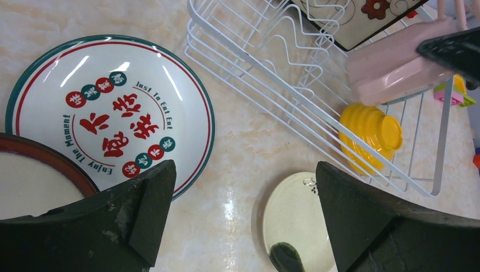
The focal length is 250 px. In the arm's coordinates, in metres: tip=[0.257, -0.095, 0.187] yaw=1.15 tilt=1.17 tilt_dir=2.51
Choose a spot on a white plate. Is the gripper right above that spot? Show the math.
White plate: pixel (113, 113)
Where the gripper would land: (186, 182)
Gap right in the picture ≈ -0.084 m
Gap up in the picture ≈ 0.074 m
Picture right, in the arm's axes = (cos(yaw), sin(yaw)) = (cos(1.15), sin(1.15)) = (0.408, 0.913)
Picture up, in the arm's axes = (-sin(yaw), cos(yaw)) = (-0.913, 0.408)
Move = gap right × picture right + gap up × picture up = -0.084 × (0.408, 0.913) + 0.074 × (-0.913, 0.408) = (-0.102, -0.047) m
Goal = tip + move = (0.257, -0.095) + (-0.102, -0.047) = (0.155, -0.142) m
Length of the move = √((-0.102)² + (-0.047)²) = 0.112 m
Lined up (within 0.02 m)? 0.112 ≥ 0.02, so no
